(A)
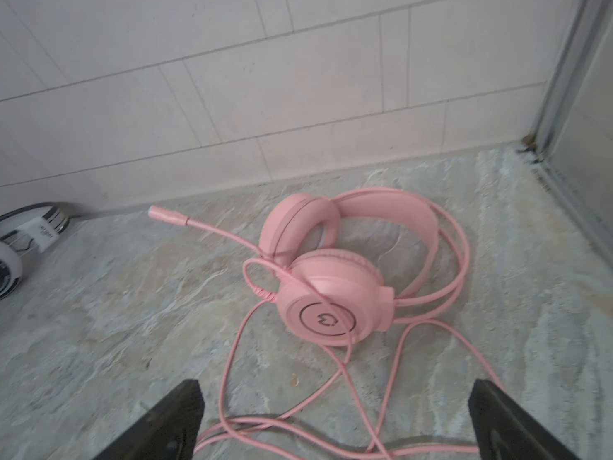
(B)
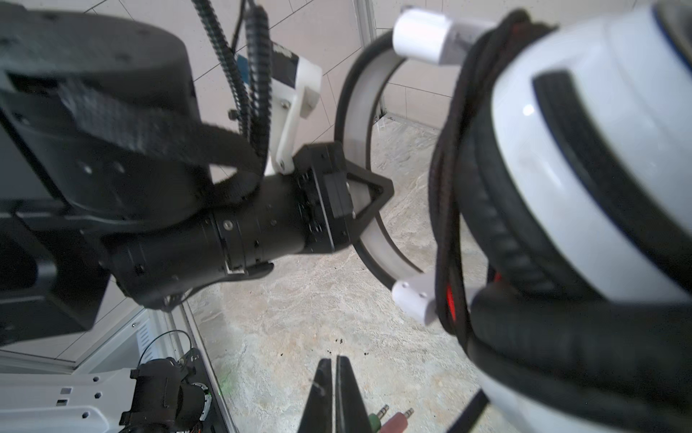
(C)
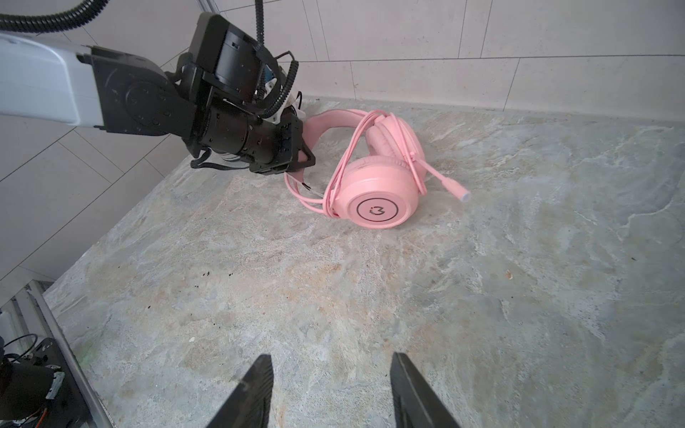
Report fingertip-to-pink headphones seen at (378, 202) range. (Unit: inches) 9.1 inches.
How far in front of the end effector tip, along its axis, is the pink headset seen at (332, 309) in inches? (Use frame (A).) 4.7 inches.
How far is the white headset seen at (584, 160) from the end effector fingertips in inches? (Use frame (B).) 3.7 inches.
